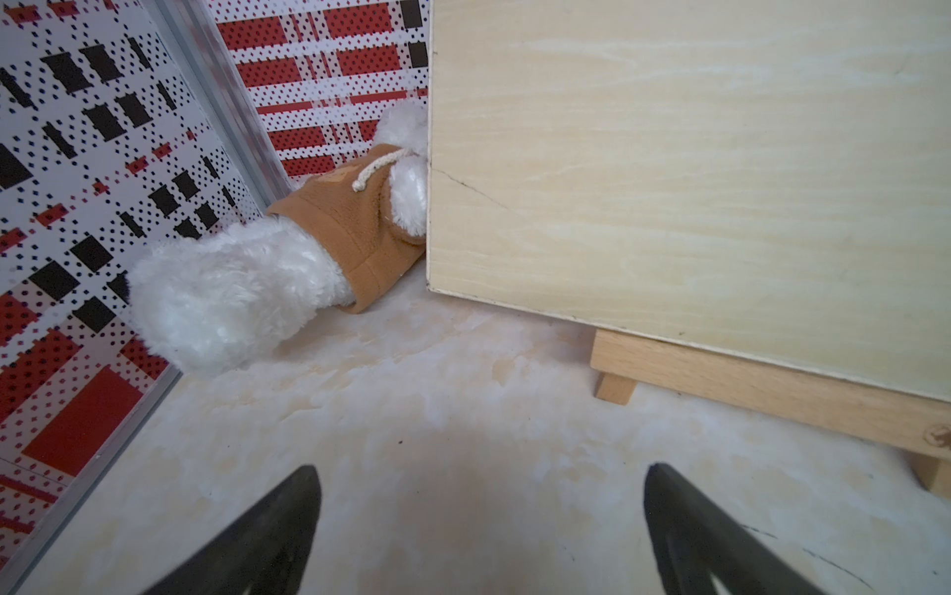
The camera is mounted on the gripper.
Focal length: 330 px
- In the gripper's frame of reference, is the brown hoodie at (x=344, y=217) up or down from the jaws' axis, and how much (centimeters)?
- Up: 2.8 cm.
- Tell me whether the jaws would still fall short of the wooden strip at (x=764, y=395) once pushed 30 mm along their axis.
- Yes.
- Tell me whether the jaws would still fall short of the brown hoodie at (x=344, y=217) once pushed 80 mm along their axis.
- Yes.
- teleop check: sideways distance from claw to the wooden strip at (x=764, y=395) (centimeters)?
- Right: 12.8 cm.
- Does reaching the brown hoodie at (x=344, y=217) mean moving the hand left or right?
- Left.
